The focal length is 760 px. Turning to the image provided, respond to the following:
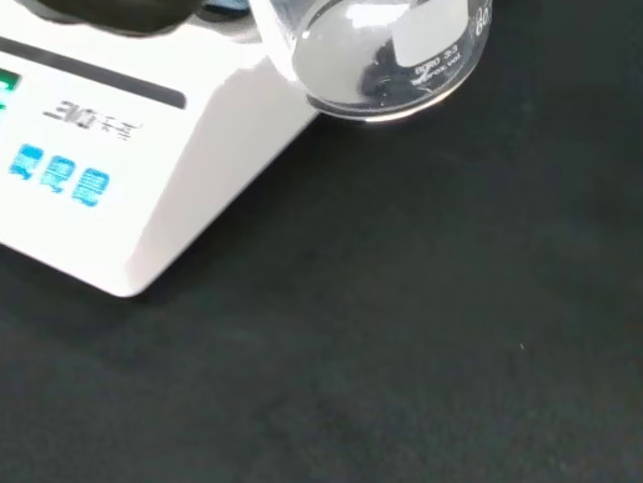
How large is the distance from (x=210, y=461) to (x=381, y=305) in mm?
81

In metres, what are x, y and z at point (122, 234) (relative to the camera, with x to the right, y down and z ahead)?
(-0.068, -0.003, 0.262)

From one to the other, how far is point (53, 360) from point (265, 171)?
0.387ft

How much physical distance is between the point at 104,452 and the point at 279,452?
0.054m

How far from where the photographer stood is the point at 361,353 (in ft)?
0.846

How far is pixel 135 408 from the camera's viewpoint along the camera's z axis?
0.248m

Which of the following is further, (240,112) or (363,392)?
(240,112)

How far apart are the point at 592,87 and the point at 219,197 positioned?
0.600 feet

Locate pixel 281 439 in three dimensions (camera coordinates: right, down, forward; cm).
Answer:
(-1.2, 6.1, 23.7)

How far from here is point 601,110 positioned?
1.121 ft

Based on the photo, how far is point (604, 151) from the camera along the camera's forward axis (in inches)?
12.67

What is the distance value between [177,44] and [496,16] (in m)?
0.194

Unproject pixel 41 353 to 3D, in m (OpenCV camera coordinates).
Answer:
(-0.097, 0.039, 0.266)

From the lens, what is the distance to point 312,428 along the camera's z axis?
0.239 m

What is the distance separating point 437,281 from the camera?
0.913 feet

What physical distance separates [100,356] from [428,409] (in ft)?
0.370

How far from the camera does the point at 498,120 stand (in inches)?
13.50

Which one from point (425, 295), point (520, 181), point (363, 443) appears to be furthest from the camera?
point (520, 181)

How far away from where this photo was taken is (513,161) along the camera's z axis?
32.2 cm

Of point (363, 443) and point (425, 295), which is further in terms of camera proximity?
point (425, 295)

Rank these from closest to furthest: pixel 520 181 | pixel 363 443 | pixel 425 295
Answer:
pixel 363 443, pixel 425 295, pixel 520 181

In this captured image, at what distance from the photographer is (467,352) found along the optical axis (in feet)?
0.840

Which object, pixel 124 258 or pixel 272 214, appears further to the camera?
pixel 272 214
